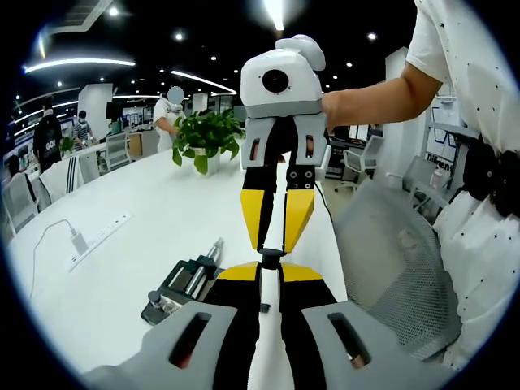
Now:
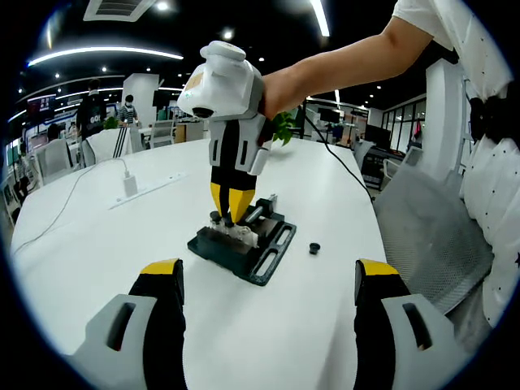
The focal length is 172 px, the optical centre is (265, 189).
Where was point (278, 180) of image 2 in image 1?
[226, 211]
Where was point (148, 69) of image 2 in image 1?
[101, 79]
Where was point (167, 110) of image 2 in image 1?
[121, 121]
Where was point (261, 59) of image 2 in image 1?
[213, 58]
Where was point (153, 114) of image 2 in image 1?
[107, 128]
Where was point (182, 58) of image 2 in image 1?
[134, 64]
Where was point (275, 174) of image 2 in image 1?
[222, 200]
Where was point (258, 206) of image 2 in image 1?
[199, 267]
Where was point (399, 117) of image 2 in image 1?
hidden
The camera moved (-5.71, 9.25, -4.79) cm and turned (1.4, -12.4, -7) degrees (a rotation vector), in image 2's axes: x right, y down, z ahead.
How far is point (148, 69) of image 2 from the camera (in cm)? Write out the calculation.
Same point in image 1: (101, 79)
Lens distortion: too large to triangulate
Estimated depth: about 366.9 cm
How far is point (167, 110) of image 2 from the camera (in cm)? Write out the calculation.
Same point in image 1: (121, 121)
Lens distortion: too large to triangulate
Estimated depth: about 331.9 cm
